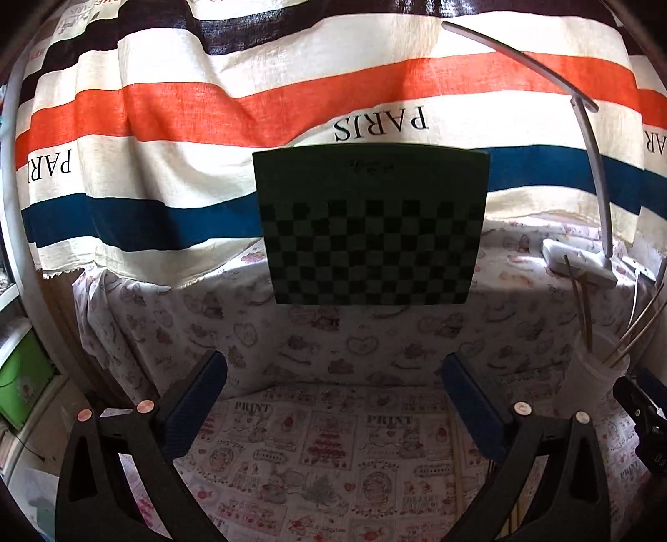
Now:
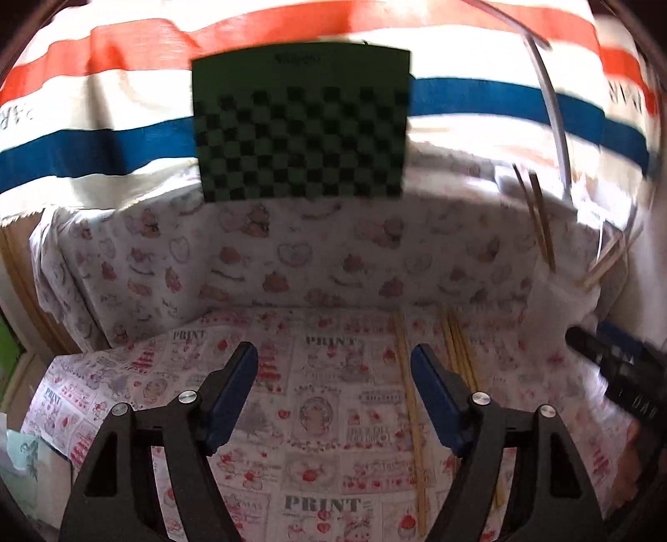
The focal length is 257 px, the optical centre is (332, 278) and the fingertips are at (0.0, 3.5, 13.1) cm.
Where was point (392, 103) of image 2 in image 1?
[468, 217]
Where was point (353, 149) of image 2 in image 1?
[427, 261]
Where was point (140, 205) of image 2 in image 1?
[201, 286]
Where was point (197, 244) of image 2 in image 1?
[265, 332]
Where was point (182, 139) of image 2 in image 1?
[242, 221]
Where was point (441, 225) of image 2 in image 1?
[496, 315]
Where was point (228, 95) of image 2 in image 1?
[301, 202]
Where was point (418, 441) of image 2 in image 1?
[461, 506]
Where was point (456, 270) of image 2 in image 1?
[504, 349]
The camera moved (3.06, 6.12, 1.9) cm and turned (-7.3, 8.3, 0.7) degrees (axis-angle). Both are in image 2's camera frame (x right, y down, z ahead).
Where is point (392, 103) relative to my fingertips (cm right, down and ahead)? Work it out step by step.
In image 1: (468, 217)
Lens distortion: too large to triangulate
Depth by eye ≈ 15.6 cm
Right of the camera ≈ 4.5 cm
Down from the camera ≈ -13.1 cm
Offset = (right, down, depth) − fingertips = (4.5, -13.1, 15.6) − (0.0, 3.5, 13.1) = (4.5, -16.6, 2.5) cm
If I closed now, would that point be between the fingertips? no
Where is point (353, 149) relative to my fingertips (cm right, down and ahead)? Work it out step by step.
In image 1: (427, 261)
Lens distortion: too large to triangulate
Depth by eye ≈ 17.9 cm
Right of the camera ≈ 1.6 cm
Down from the camera ≈ -10.0 cm
Offset = (right, down, depth) − fingertips = (1.6, -10.0, 17.9) − (0.0, 3.5, 13.1) = (1.6, -13.5, 4.8) cm
If I closed now, would that point be between the fingertips? no
